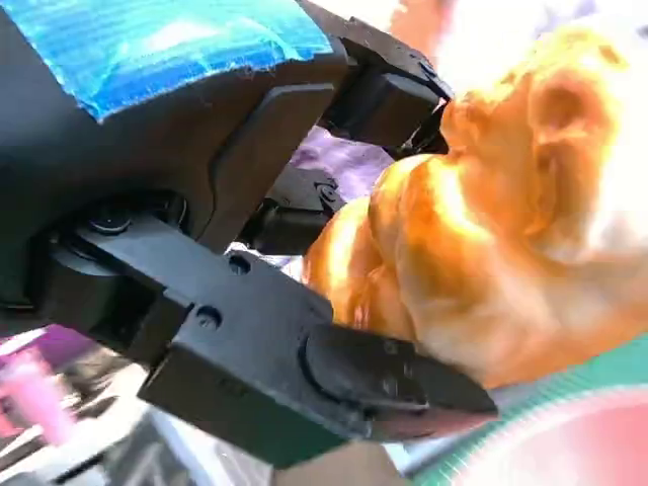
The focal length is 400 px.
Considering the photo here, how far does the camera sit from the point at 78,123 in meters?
0.051

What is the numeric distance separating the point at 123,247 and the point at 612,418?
27.3cm

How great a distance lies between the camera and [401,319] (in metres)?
0.092

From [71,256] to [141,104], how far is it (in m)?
0.024

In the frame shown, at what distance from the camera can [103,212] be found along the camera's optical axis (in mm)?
60

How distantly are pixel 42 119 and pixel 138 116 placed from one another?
0.011m

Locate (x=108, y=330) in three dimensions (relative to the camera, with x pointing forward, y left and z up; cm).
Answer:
(6.7, 3.6, -1.4)

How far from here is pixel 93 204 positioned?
5.9 cm

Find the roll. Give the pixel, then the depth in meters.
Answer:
[476, 254], 0.081 meters

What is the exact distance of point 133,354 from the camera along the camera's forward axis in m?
0.067

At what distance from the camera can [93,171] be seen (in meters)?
0.055

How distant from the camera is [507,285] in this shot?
0.268ft

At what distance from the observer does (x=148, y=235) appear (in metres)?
0.062

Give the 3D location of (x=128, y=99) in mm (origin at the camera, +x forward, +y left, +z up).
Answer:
(53, 26, 19)
